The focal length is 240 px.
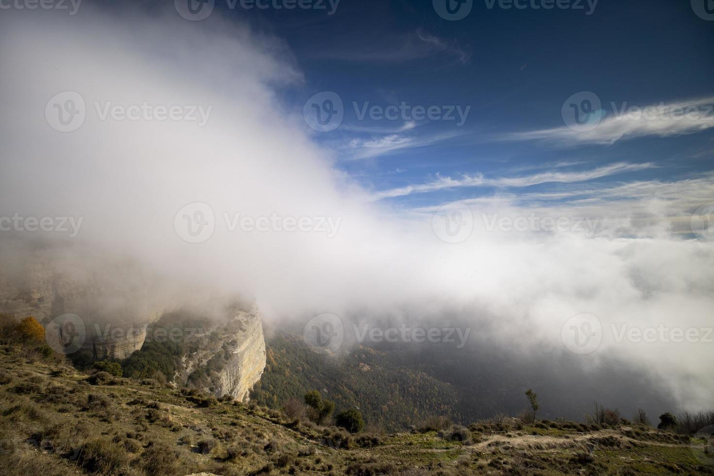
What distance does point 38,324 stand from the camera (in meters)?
56.1

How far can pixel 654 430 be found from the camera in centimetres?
3538

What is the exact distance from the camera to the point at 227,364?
78000 millimetres

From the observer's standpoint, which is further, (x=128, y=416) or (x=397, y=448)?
(x=397, y=448)

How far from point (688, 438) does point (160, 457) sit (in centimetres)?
6040

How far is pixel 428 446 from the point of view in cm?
2425

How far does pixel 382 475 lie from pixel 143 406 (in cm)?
1777

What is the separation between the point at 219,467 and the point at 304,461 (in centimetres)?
602

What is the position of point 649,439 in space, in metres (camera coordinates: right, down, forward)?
(36.85, 25.40, 30.44)

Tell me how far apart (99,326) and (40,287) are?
2005cm

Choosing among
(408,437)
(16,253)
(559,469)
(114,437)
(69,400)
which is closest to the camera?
(114,437)

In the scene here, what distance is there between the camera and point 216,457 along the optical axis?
564 inches

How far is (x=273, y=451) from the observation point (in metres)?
16.9

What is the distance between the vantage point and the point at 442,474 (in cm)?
1634

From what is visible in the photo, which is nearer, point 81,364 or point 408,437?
point 408,437

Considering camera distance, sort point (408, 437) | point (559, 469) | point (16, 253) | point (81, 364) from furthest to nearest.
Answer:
point (16, 253)
point (81, 364)
point (408, 437)
point (559, 469)

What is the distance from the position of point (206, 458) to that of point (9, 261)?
99.2m

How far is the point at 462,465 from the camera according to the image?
19.4 m

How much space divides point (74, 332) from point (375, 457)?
8318 centimetres

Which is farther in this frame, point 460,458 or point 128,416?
point 460,458

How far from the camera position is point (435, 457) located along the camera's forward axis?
21328 millimetres

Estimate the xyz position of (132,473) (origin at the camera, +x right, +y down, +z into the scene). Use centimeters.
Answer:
(-914, 958, 982)

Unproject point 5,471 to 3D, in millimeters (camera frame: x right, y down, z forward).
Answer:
(-11230, 7458, 7711)
